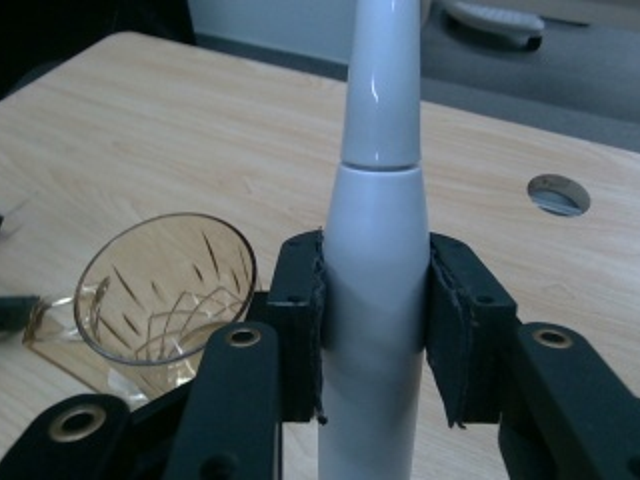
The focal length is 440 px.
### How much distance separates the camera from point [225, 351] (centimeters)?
6.6cm

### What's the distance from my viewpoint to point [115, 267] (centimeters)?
20.6cm

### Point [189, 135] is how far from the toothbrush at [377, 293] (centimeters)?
37.2cm

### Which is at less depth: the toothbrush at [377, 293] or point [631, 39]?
the toothbrush at [377, 293]

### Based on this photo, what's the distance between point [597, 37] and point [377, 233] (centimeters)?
198.4cm

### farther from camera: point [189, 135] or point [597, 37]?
point [597, 37]

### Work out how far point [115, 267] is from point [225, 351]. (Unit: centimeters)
16.1cm

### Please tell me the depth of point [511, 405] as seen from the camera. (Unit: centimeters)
7.0cm

